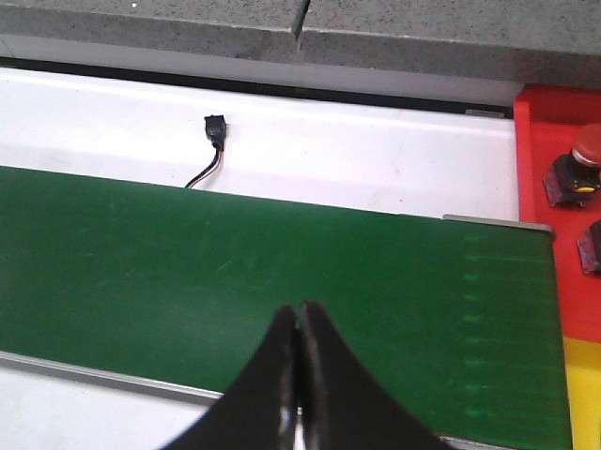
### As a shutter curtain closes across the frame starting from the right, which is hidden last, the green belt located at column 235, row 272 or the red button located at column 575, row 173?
the green belt

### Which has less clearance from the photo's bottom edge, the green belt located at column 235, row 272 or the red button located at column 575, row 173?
the green belt

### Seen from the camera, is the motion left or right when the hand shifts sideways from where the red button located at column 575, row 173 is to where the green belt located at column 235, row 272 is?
left

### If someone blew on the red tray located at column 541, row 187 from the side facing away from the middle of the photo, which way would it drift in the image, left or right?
left

